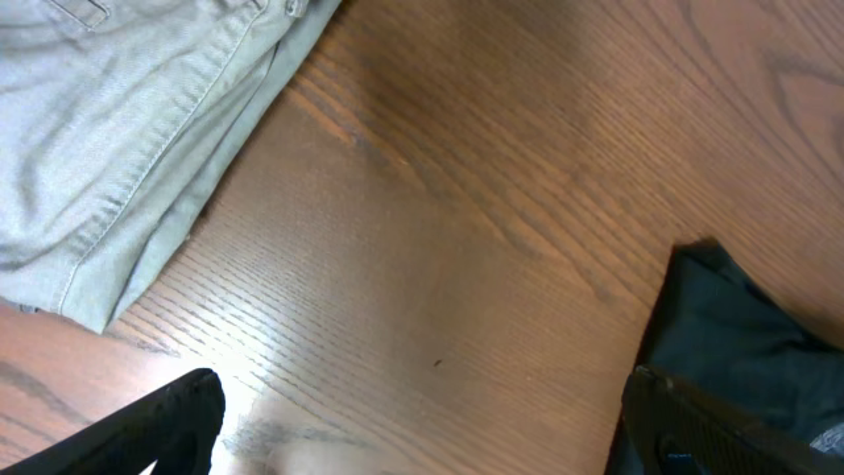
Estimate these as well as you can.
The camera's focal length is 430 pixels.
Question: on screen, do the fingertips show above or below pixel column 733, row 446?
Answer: above

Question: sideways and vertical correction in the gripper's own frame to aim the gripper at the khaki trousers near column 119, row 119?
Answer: left by 15.3 centimeters, up by 3.2 centimeters

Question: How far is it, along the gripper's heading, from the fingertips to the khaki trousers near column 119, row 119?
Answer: about 14.6 centimeters

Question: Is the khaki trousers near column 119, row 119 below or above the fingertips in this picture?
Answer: above

